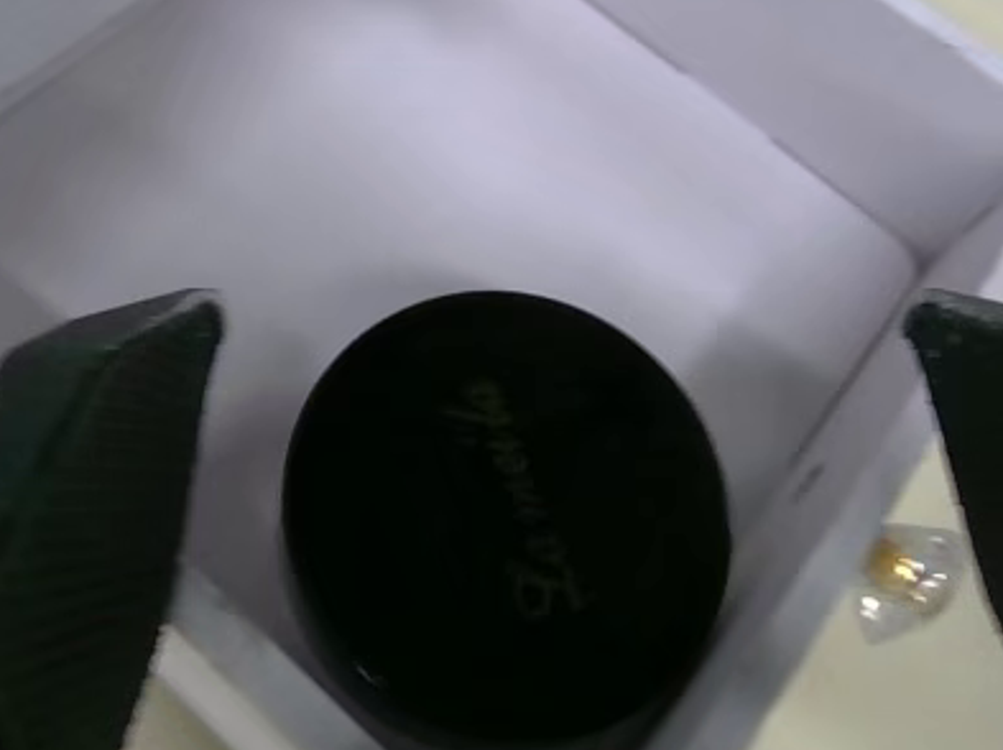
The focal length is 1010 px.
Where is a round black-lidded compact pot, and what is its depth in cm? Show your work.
Location: (509, 542)
Edges: (476, 294), (532, 742)
Apparent size = sqrt((532 - 476)^2 + (742 - 294)^2) = 451 px
True size ≈ 4.5 cm
Depth = focal length * true size / apparent size = 1010 * 4.5 / 451 = 10.1 cm
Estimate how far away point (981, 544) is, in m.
0.09
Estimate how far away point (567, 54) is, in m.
0.19
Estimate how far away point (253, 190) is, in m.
0.17
